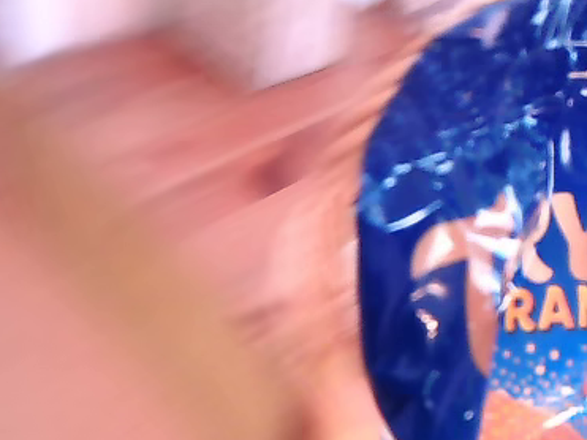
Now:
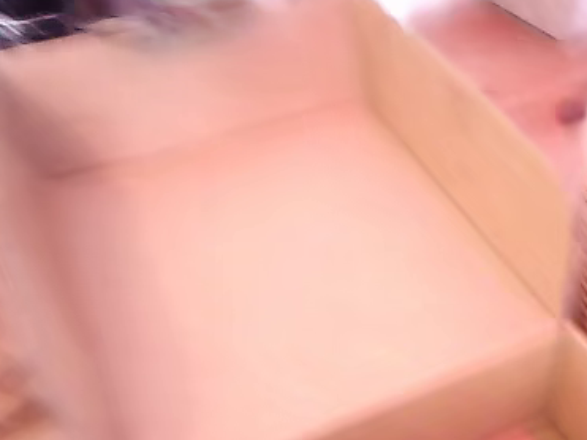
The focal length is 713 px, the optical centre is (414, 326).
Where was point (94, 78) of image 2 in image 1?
out of view
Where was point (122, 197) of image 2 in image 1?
out of view
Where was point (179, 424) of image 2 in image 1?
out of view
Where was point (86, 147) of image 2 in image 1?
out of view
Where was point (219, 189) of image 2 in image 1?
out of view
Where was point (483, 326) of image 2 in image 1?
out of view
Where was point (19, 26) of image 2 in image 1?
out of view
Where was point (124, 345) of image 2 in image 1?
out of view
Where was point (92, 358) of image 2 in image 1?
out of view
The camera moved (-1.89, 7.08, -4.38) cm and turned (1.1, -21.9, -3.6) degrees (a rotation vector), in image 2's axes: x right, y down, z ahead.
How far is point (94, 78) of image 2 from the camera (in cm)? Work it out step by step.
Same point in image 1: out of view, so can't triangulate
Depth ≈ 36.5 cm
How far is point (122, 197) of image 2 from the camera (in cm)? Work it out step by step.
Same point in image 1: out of view, so can't triangulate
Depth ≈ 37.5 cm
